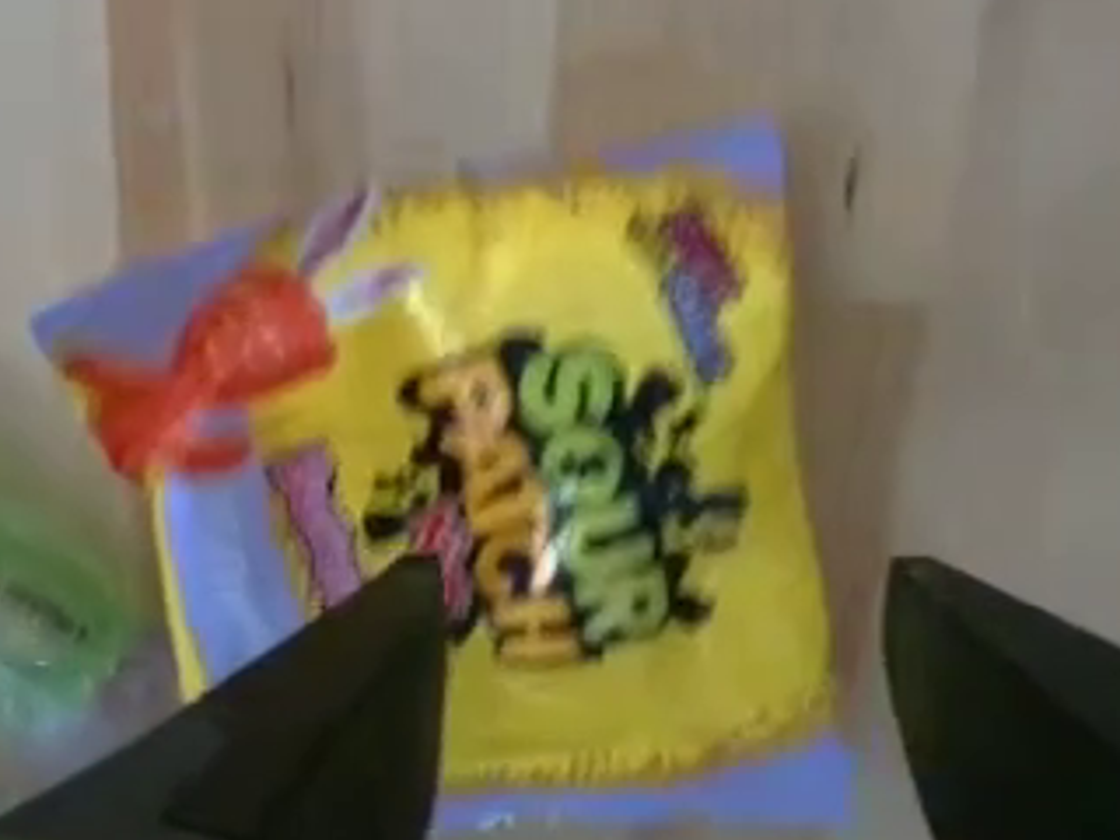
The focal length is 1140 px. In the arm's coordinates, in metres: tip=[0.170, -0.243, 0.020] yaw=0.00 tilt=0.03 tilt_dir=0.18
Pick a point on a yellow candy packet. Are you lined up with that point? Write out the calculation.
Yellow candy packet: at (453, 372)
Going straight down, the gripper lands at: (655, 533)
Gap right in the image ≈ -0.021 m
Gap up in the image ≈ 0.018 m
Image right, in the arm's axes = (cos(yaw), sin(yaw)) = (cos(0.00), sin(0.00)) = (1.000, 0.000)
Image up, in the arm's axes = (-sin(yaw), cos(yaw)) = (0.000, 1.000)
Move = gap right × image right + gap up × image up = -0.021 × (1.000, 0.000) + 0.018 × (0.000, 1.000) = (-0.021, 0.018) m
Target = tip + move = (0.170, -0.243) + (-0.021, 0.018) = (0.149, -0.225) m
Distance to move = √((-0.021)² + 0.018²) = 0.028 m
Lined up (within 0.02 m)? 0.028 ≥ 0.02, so no
